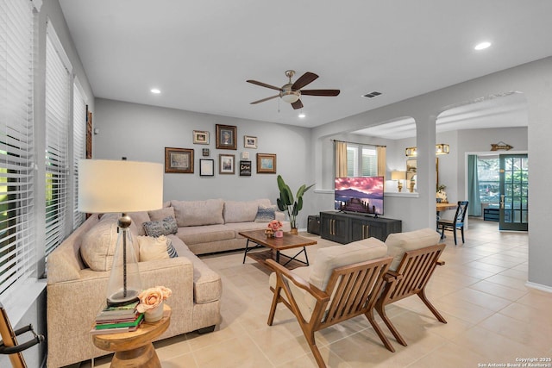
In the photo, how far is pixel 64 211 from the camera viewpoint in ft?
8.56

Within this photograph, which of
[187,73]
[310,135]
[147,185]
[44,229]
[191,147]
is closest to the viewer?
[147,185]

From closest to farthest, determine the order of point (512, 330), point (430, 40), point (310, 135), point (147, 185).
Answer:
point (147, 185) < point (512, 330) < point (430, 40) < point (310, 135)

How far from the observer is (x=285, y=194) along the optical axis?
5.94 metres

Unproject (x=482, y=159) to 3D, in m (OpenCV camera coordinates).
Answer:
(6.61, -0.77, 8.74)

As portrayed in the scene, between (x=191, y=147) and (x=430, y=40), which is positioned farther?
(x=191, y=147)

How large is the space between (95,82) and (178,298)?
3.46 metres

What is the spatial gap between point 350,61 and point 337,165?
436cm

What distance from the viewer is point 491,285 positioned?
10.7 ft

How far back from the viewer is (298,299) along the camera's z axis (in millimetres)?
2012

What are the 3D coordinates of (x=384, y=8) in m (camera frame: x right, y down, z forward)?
(0.89, -1.45, 2.25)

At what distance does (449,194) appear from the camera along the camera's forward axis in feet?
25.6

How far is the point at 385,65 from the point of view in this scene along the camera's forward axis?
11.0 ft

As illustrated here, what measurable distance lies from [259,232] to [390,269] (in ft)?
8.60

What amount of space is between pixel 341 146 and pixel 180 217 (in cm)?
467

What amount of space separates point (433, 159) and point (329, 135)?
8.65 feet

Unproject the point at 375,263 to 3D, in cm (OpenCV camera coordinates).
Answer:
(66, 53, 181)

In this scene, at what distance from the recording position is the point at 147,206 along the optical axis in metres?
1.51

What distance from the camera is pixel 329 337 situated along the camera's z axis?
7.25ft

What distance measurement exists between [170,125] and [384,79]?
3824mm

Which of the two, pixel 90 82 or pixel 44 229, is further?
pixel 90 82

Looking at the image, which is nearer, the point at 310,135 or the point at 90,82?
the point at 90,82

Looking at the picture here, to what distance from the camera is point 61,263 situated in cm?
176
